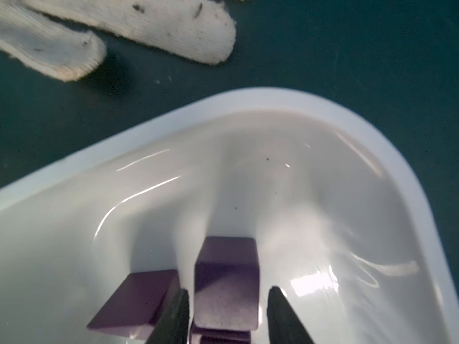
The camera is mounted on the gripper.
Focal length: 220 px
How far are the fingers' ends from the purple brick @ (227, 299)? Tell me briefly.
The distance from the fingertips to the purple brick @ (227, 299) is 0.3 cm.
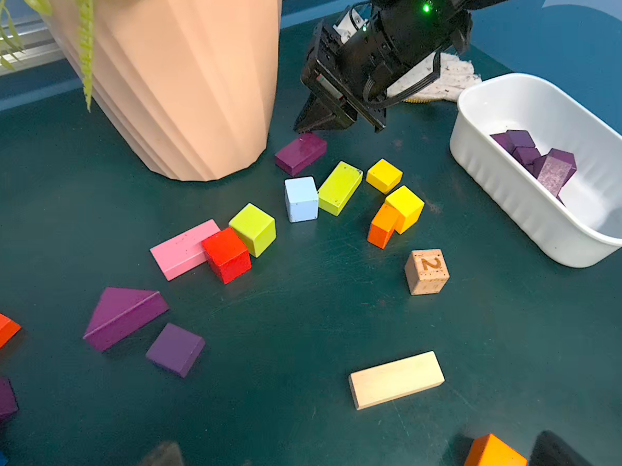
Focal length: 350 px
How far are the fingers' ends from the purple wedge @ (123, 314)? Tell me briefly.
The distance from the fingertips to the purple wedge @ (123, 314) is 24.3 cm.
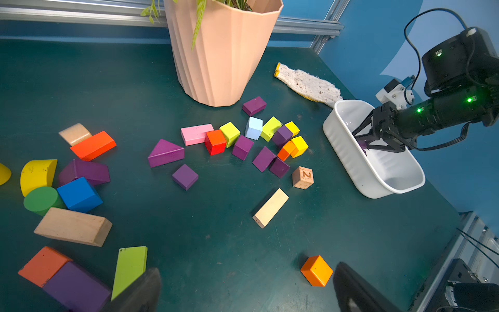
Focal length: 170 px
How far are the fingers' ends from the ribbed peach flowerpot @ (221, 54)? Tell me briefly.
The distance from the fingertips to the ribbed peach flowerpot @ (221, 54) is 29.5 cm.
